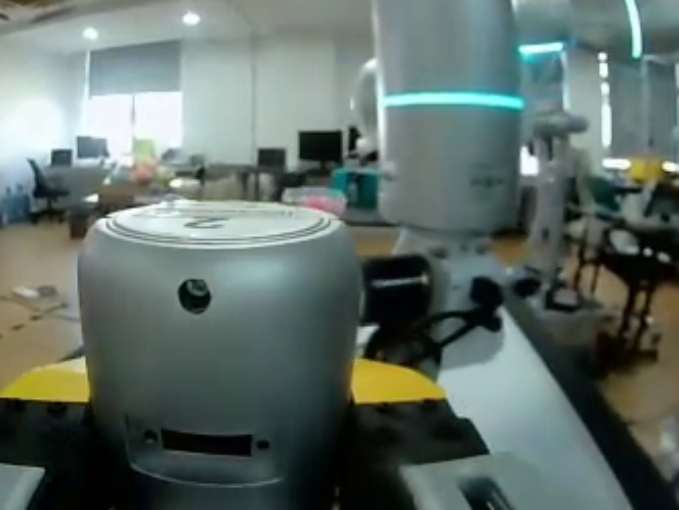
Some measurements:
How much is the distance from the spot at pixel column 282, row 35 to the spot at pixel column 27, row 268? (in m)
3.923

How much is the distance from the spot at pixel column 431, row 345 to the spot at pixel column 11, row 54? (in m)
5.874

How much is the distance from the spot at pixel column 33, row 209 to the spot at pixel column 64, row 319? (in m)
3.469

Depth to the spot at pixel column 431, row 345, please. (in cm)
26.3

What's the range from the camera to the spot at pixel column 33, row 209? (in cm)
456.8

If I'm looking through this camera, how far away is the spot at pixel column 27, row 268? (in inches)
113.1

